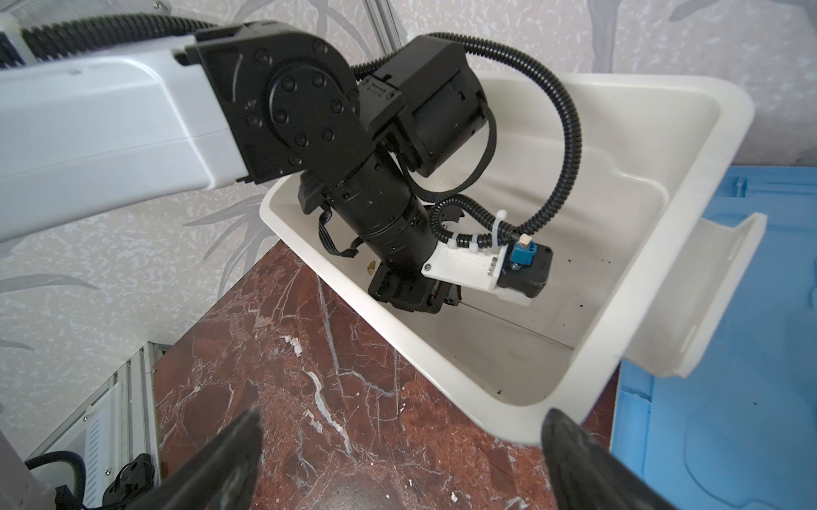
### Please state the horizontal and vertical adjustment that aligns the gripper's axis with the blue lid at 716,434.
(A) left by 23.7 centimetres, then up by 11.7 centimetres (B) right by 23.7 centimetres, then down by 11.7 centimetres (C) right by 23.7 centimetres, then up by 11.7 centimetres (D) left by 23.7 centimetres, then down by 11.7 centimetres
B

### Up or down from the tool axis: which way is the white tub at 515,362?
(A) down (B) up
A

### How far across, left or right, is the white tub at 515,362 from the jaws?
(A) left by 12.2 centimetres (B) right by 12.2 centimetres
B

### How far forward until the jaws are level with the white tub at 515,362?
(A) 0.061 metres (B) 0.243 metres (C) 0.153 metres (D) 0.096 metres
C

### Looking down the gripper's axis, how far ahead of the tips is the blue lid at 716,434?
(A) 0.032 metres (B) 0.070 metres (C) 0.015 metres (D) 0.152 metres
B

